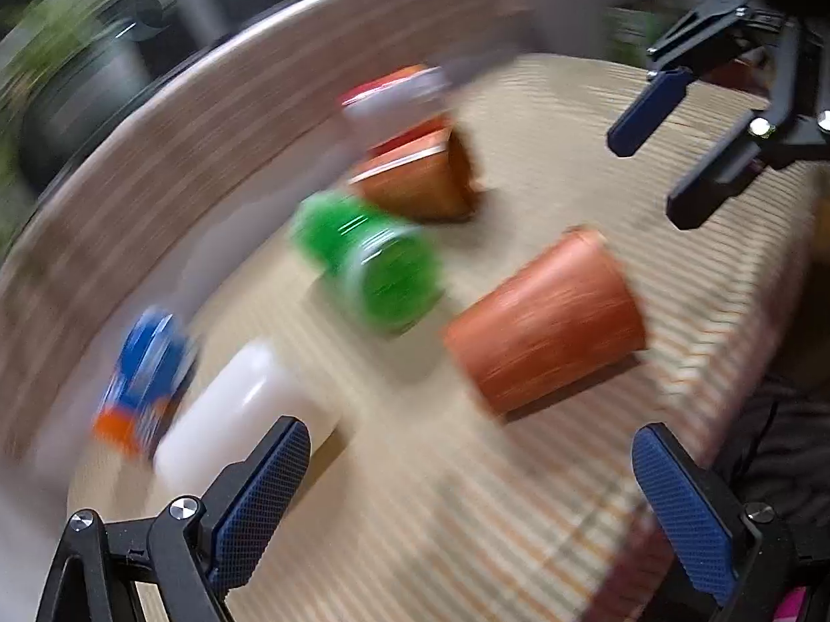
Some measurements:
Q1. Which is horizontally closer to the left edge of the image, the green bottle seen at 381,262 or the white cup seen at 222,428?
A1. the white cup

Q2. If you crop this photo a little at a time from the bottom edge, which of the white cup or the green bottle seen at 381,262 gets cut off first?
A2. the white cup

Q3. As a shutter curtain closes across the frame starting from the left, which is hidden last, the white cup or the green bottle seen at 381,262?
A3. the green bottle

